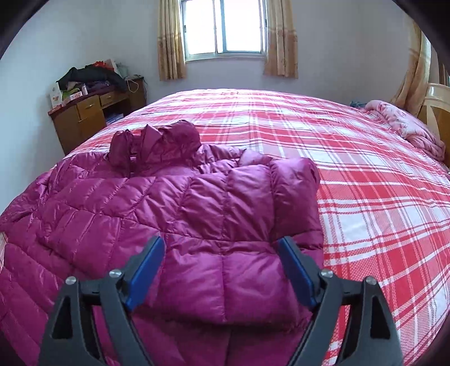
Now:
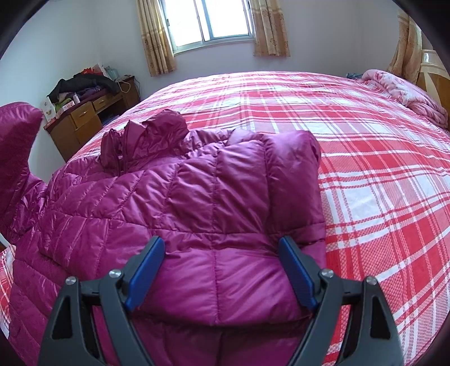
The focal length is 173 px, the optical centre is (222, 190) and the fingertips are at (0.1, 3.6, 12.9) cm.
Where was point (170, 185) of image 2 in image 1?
[183, 195]
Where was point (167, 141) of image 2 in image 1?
[180, 150]
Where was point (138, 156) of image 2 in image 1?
[151, 161]
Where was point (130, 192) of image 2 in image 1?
[143, 195]
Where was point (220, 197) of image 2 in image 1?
[230, 209]
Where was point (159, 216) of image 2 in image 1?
[172, 222]
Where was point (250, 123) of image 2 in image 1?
[259, 144]
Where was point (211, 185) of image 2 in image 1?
[222, 199]
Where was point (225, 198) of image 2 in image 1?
[235, 210]
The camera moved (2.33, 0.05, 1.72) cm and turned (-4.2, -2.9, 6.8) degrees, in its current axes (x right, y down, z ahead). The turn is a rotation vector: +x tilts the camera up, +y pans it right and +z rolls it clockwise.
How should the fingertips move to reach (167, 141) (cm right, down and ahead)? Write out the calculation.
In image 1: (180, 150)
Lens distortion: too large to triangulate
Depth by eye ≈ 25.5 cm
Right of the camera ≈ -8.6 cm
Down from the camera ≈ -7.8 cm
From the fingertips = (right, down, depth) - fingertips = (-8.6, -7.8, 25.5) - (0.1, 3.6, 12.9) = (-8.7, -11.4, 12.6) cm
Between the fingers? no
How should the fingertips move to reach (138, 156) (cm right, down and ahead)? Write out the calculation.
In image 1: (151, 161)
Lens distortion: too large to triangulate
Depth by eye ≈ 24.3 cm
Right of the camera ≈ -13.0 cm
Down from the camera ≈ -5.3 cm
From the fingertips = (right, down, depth) - fingertips = (-13.0, -5.3, 24.3) - (0.1, 3.6, 12.9) = (-13.1, -8.9, 11.4) cm
Between the fingers? no
